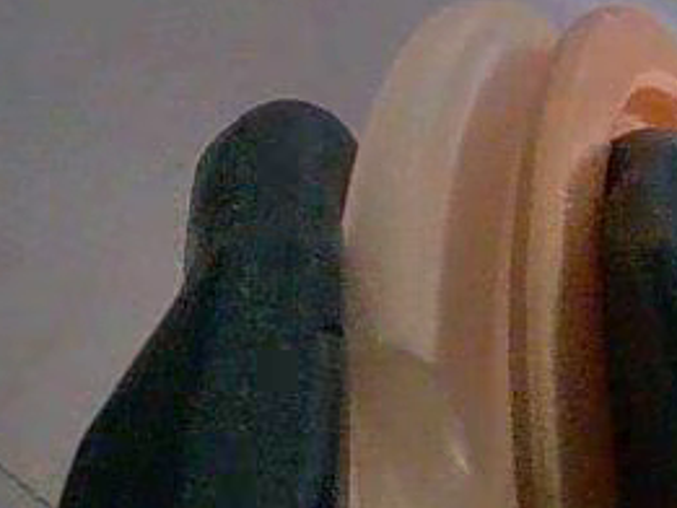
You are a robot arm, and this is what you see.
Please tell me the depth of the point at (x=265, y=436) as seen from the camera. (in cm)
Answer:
~6.2 cm
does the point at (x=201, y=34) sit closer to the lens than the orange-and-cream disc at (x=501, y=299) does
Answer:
no
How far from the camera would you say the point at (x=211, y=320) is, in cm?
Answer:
~7.1 cm
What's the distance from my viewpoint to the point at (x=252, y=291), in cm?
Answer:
~7.2 cm
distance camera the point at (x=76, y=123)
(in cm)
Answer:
~67.9 cm
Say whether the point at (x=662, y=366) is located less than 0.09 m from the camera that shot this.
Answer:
yes
